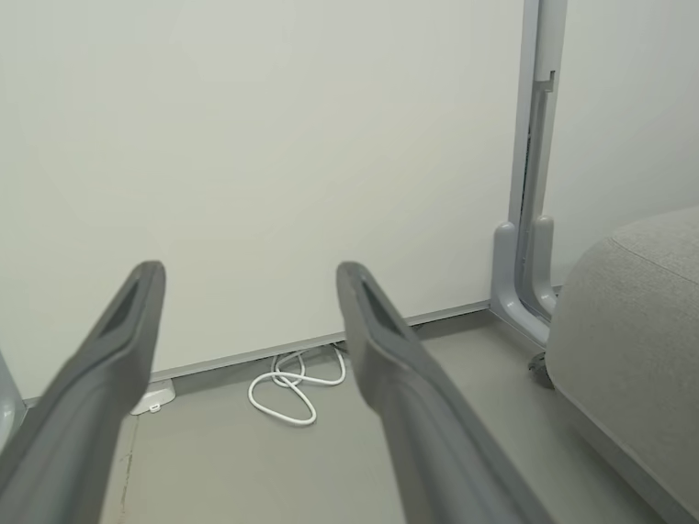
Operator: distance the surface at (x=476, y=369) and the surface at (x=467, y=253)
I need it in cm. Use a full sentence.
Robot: The 3D distance between the surface at (x=476, y=369) and the surface at (x=467, y=253) comes to 21.7 cm.
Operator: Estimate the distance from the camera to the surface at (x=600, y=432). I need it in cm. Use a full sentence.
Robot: The z-distance from the camera to the surface at (x=600, y=432) is 63.5 cm.
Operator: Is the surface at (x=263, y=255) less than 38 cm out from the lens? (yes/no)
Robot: no
